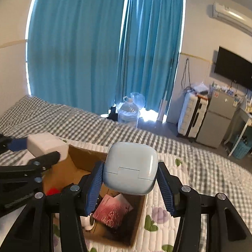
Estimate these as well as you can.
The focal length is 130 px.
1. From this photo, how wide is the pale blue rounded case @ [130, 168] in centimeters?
4.5 centimeters.
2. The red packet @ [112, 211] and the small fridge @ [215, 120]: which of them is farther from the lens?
The small fridge.
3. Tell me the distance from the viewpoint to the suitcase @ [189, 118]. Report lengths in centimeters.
149.4 centimeters.
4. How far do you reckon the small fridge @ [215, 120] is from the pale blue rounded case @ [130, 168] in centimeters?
169.2 centimeters.
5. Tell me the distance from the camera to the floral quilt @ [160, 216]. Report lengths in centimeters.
25.6 centimeters.
